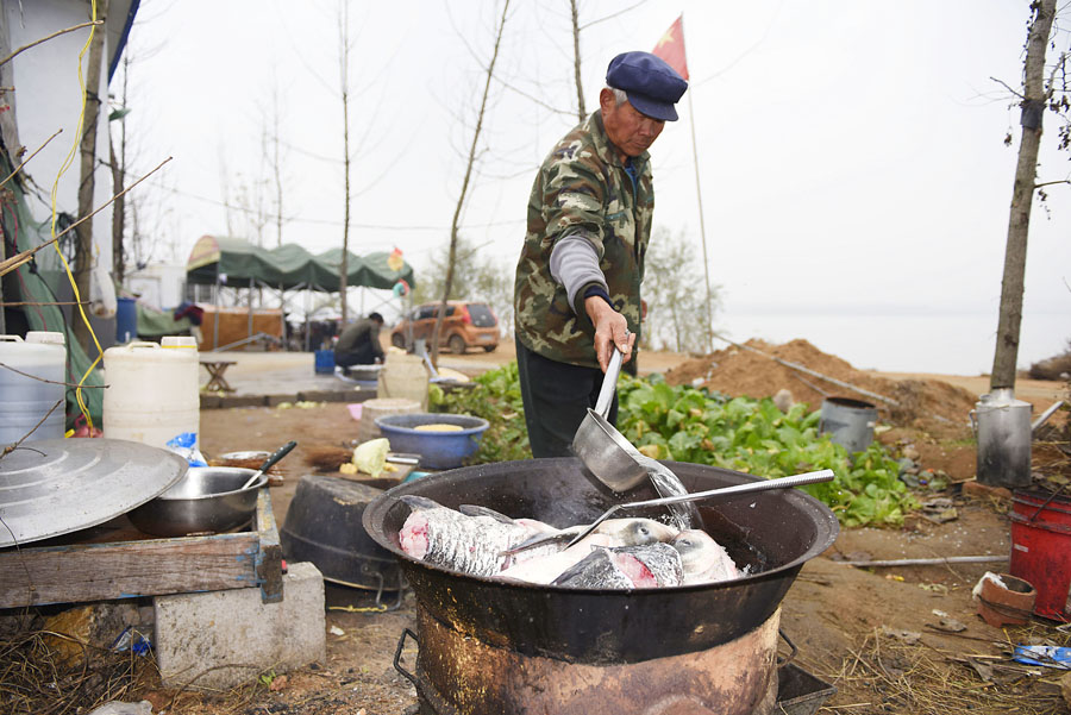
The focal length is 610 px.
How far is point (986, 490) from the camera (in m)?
4.355
